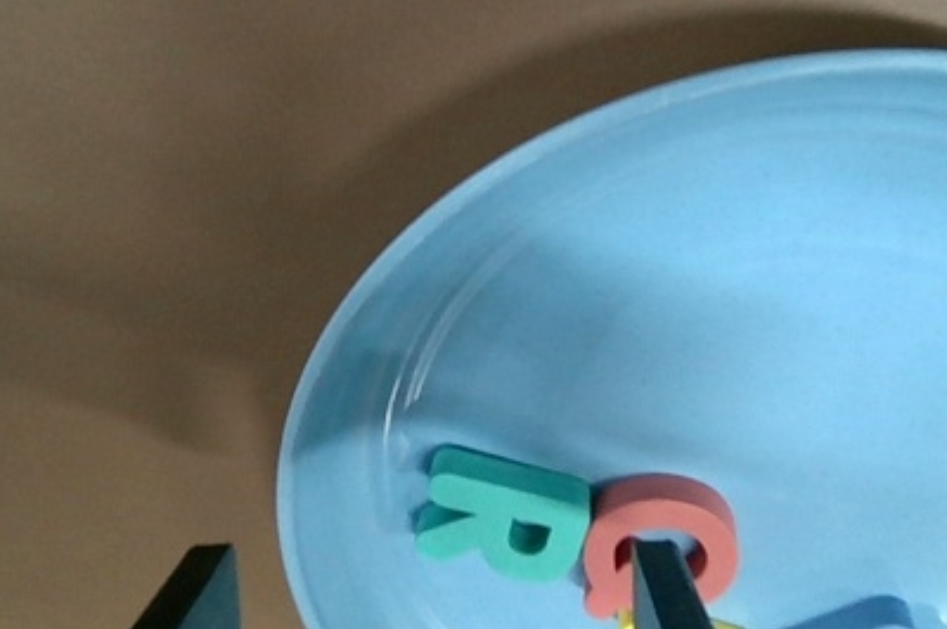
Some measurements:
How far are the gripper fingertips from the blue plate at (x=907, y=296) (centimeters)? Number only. 9.8
